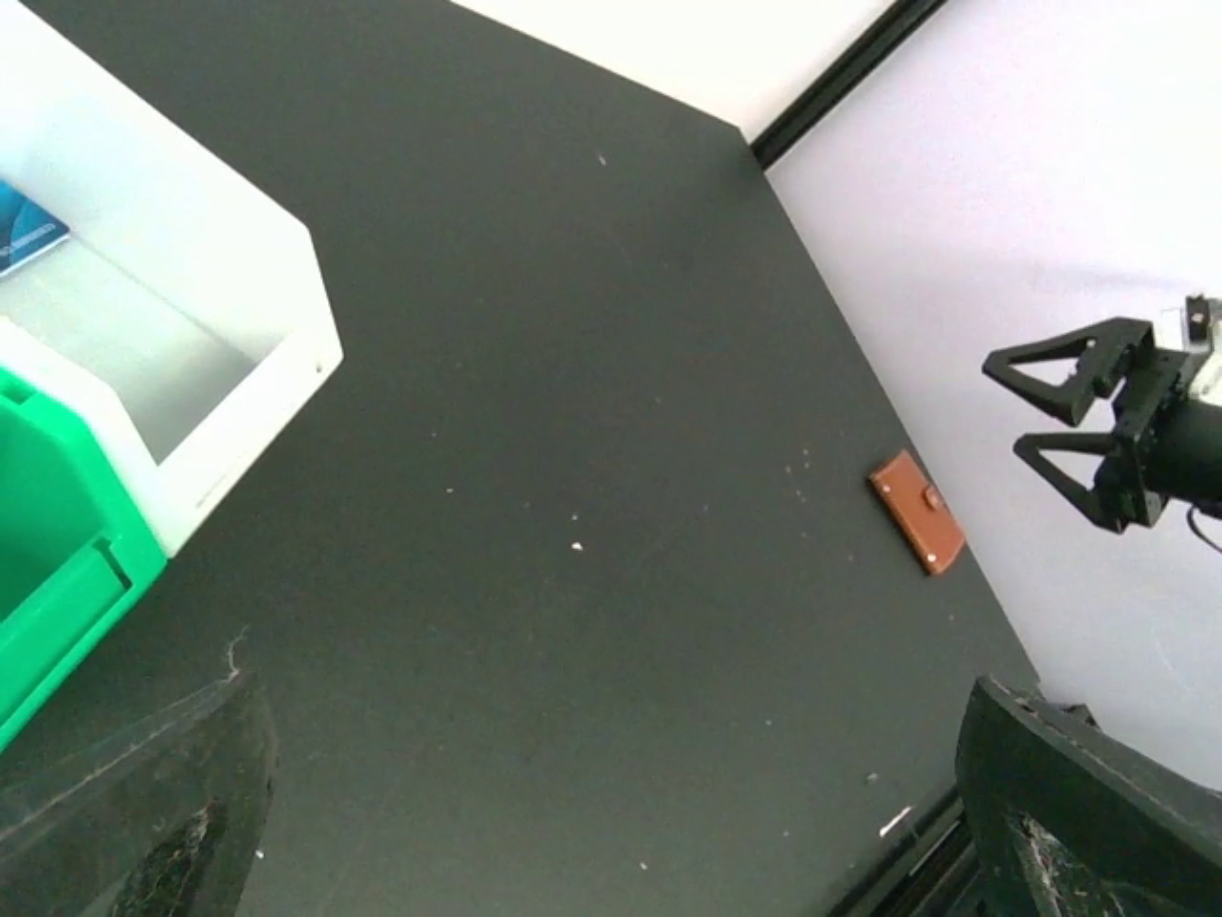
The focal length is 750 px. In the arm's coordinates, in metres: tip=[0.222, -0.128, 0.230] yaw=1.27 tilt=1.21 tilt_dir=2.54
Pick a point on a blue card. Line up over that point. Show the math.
Blue card: pixel (31, 230)
Going straight down, the gripper lands at: (185, 906)
Offset right in the image ≈ -0.139 m
Offset up in the image ≈ 0.222 m
Image right, in the arm's axes = (cos(yaw), sin(yaw)) = (cos(1.27), sin(1.27)) = (0.296, 0.955)
Image up, in the arm's axes = (-sin(yaw), cos(yaw)) = (-0.955, 0.296)
Move = offset right * image right + offset up * image up = -0.139 * (0.296, 0.955) + 0.222 * (-0.955, 0.296) = (-0.253, -0.067) m
New position = tip + move = (0.222, -0.128) + (-0.253, -0.067) = (-0.031, -0.195) m
Length of the move = sqrt((-0.253)^2 + (-0.067)^2) = 0.262 m
Lined up before moving (within 0.02 m)? 0.262 >= 0.02, so no
